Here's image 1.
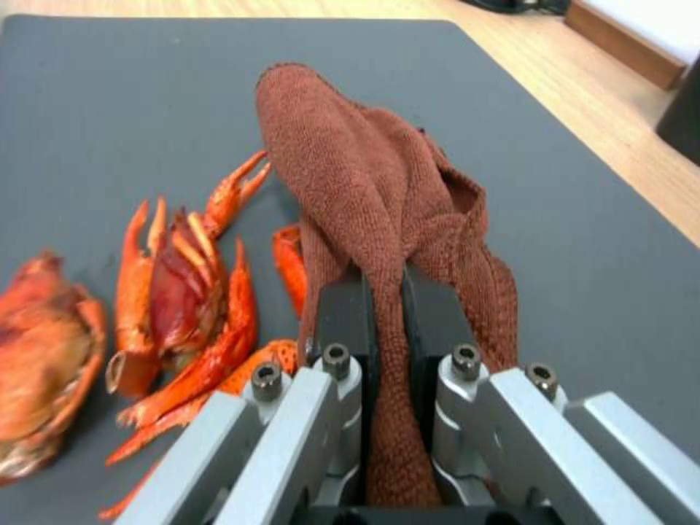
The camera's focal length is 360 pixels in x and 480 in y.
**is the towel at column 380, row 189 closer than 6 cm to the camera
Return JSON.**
{"estimate": false}

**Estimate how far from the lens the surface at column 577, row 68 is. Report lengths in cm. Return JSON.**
{"estimate_cm": 40.5}

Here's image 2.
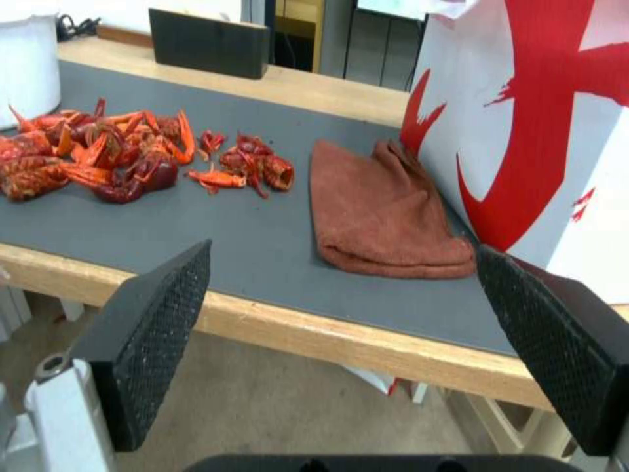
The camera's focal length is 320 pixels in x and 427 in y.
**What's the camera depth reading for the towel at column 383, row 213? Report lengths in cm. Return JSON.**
{"estimate_cm": 30.9}

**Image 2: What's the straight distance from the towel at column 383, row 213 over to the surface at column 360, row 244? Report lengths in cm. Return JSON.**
{"estimate_cm": 4.9}

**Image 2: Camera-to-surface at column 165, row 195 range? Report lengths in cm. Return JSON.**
{"estimate_cm": 32.7}

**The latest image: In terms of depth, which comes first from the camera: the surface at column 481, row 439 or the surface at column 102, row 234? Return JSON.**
{"estimate": "surface at column 102, row 234"}

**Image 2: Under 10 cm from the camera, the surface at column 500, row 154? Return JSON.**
{"estimate": false}

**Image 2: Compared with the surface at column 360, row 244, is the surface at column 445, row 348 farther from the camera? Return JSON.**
{"estimate": false}

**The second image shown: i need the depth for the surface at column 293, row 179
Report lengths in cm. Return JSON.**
{"estimate_cm": 37.0}

